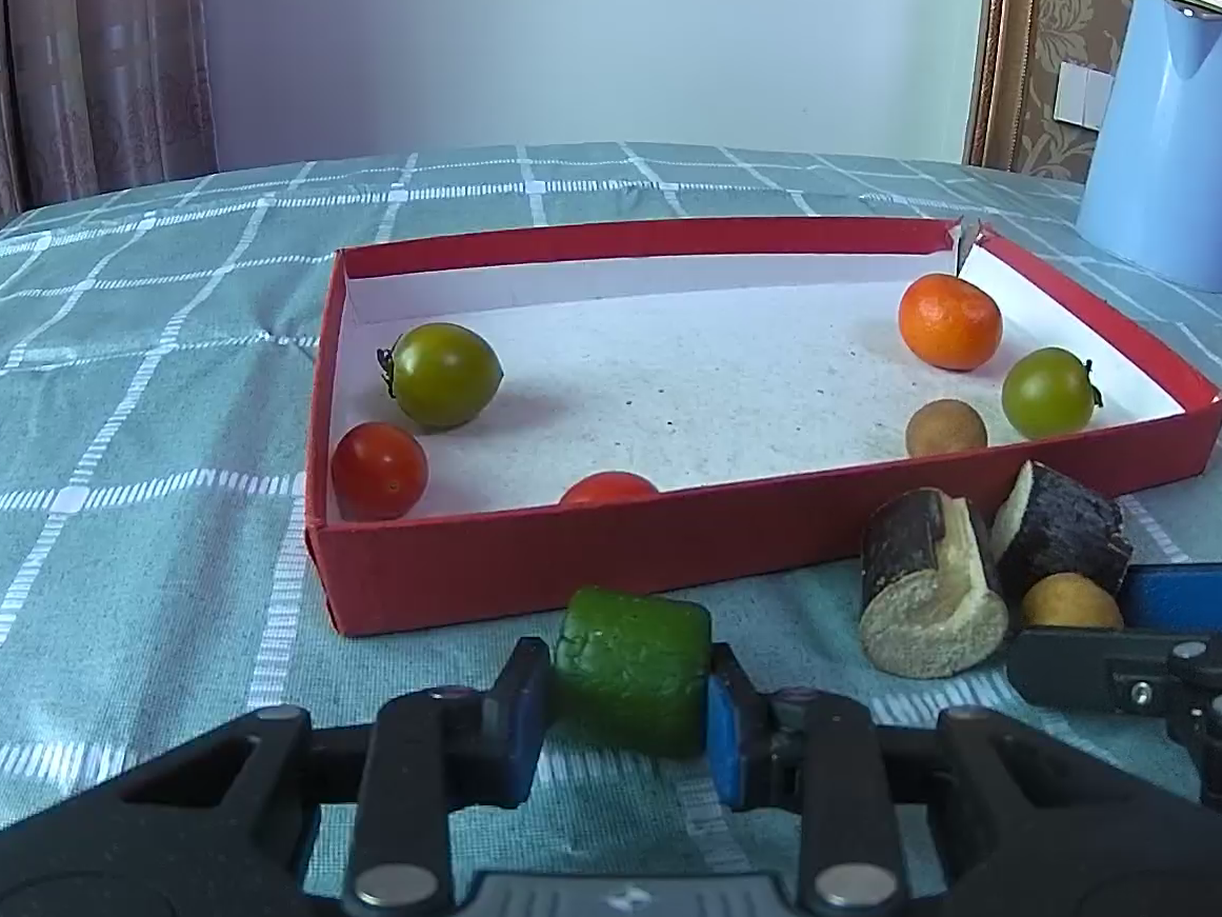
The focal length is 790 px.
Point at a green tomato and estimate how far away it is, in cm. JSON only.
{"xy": [441, 371], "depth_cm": 23.3}
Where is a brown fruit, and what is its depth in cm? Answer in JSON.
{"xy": [944, 427], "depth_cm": 22.8}
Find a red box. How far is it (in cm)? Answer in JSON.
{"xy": [728, 314], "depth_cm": 32.9}
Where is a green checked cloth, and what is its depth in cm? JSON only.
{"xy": [56, 446], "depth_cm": 23.1}
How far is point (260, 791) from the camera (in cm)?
7.3
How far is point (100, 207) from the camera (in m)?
0.513
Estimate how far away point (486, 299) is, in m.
0.324
